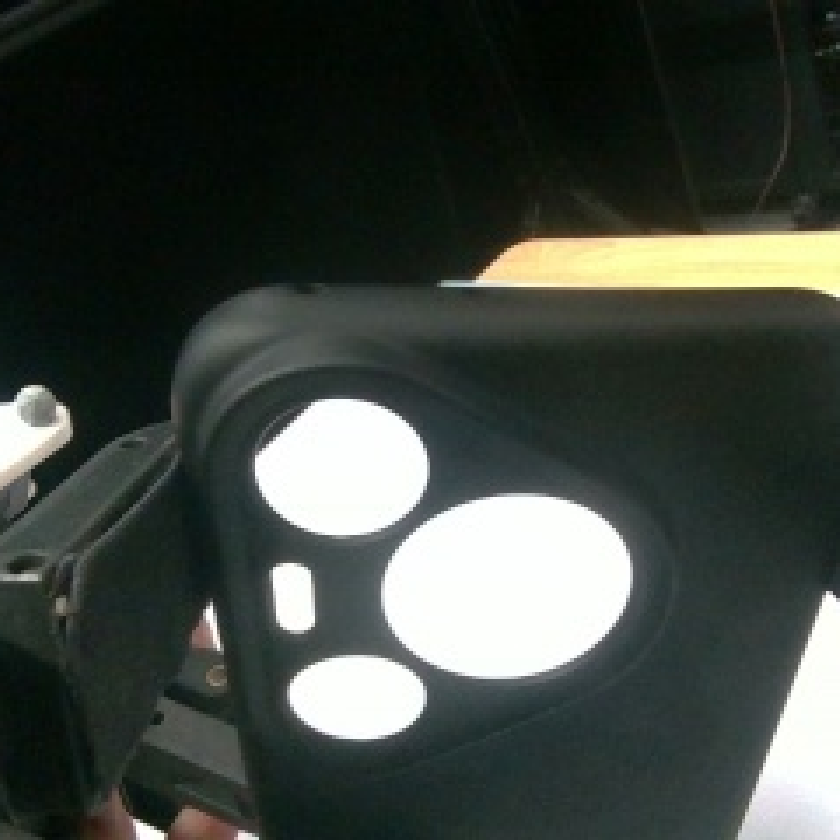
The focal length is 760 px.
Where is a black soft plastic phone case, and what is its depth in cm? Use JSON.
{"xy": [677, 411], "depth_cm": 7.9}
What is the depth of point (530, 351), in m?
0.076
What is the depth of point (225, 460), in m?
0.079
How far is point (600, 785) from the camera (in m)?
0.101
